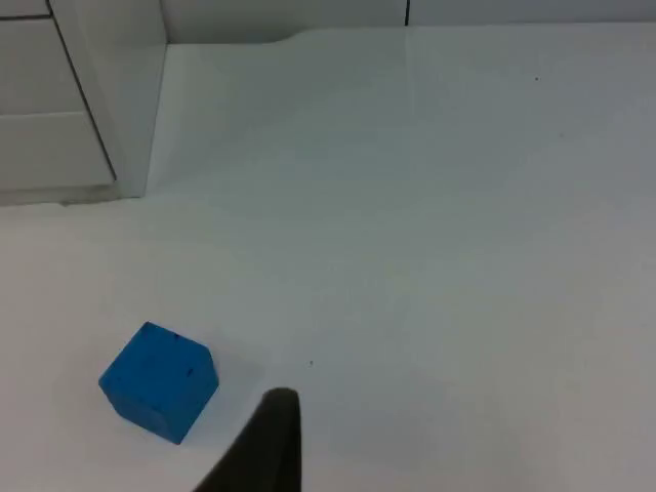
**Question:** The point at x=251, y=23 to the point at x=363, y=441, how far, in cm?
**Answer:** It's about 50.4 centimetres.

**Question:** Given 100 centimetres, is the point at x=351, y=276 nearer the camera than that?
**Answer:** yes

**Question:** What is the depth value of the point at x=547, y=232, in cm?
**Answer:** Its depth is about 51.4 centimetres.

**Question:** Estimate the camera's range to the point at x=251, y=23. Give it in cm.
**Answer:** 71.0 centimetres from the camera.

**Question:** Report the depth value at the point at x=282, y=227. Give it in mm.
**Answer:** About 525 millimetres from the camera.

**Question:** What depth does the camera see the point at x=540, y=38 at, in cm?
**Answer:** That's 69.1 centimetres.

